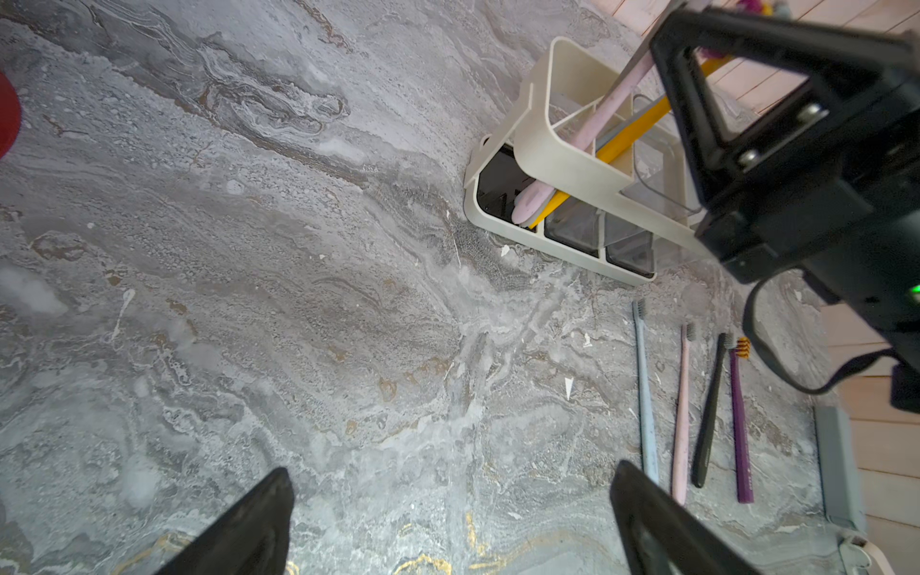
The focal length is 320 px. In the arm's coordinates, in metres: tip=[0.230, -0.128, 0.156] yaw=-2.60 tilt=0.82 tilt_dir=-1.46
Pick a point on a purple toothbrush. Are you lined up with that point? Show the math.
Purple toothbrush: at (742, 458)
Where the gripper would land, going straight down: (368, 424)
Offset right in the image ≈ 0.418 m
Offset up in the image ≈ -0.053 m
Image right, in the arm's axes = (cos(yaw), sin(yaw)) = (cos(-2.60), sin(-2.60)) = (-0.857, -0.516)
Image up, in the arm's axes = (-sin(yaw), cos(yaw)) = (0.516, -0.857)
Move = offset right * image right + offset up * image up = 0.418 * (-0.857, -0.516) + (-0.053) * (0.516, -0.857) = (-0.386, -0.170) m
New position = tip + move = (0.230, -0.128) + (-0.386, -0.170) = (-0.156, -0.298) m
Length of the move = sqrt((-0.386)^2 + (-0.170)^2) = 0.422 m
Lined up (within 0.02 m)? 0.422 >= 0.02, so no
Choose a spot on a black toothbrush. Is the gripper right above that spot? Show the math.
Black toothbrush: at (707, 428)
Where the gripper would land, going straight down: (368, 424)
Offset right in the image ≈ 0.364 m
Offset up in the image ≈ -0.020 m
Image right, in the arm's axes = (cos(yaw), sin(yaw)) = (cos(-2.60), sin(-2.60)) = (-0.857, -0.516)
Image up, in the arm's axes = (-sin(yaw), cos(yaw)) = (0.516, -0.857)
Move = offset right * image right + offset up * image up = 0.364 * (-0.857, -0.516) + (-0.020) * (0.516, -0.857) = (-0.322, -0.171) m
New position = tip + move = (0.230, -0.128) + (-0.322, -0.171) = (-0.092, -0.299) m
Length of the move = sqrt((-0.322)^2 + (-0.171)^2) = 0.365 m
Lined up (within 0.02 m)? 0.365 >= 0.02, so no
